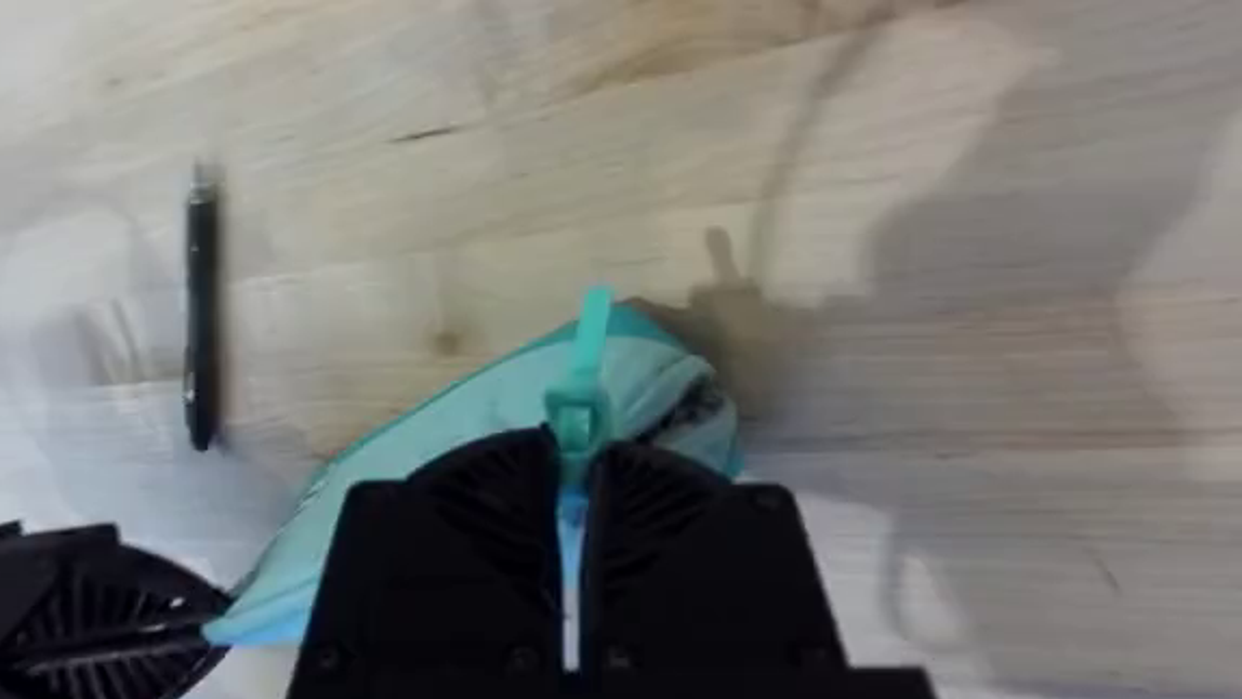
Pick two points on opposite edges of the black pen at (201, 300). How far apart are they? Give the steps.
True size ≈ 14.4 cm
Endpoints: (201, 163), (201, 451)
Apparent size = 451 − 163 = 288 px
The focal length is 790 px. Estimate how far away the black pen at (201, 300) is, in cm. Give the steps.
Depth = focal length × true size ÷ apparent size = 790 × 14.4 ÷ 288 = 39.5 cm
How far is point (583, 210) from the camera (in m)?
0.297
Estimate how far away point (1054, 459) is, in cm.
25.3
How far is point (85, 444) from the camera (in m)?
0.462
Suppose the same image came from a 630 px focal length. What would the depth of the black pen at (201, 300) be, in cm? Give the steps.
Depth = focal length × true size ÷ apparent size = 630 × 14.4 ÷ 288 = 31.5 cm
